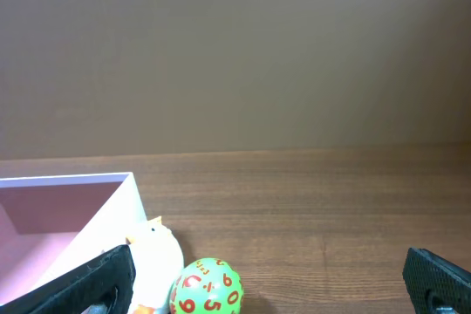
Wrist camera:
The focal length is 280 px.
<question>What is the depth gap between the gripper fingertips and the green numbered ball, along the approach direction only?</question>
<answer>0.096 m.</answer>
<question>pointing at the green numbered ball: required horizontal and vertical move</question>
<answer>Left 0.058 m, then down 0.130 m.</answer>
<question>How much distance separates the camera from the plush duck?</question>
<answer>0.274 m.</answer>
<question>Would the gripper have to move left or right to meet the plush duck?</question>
<answer>Left.</answer>
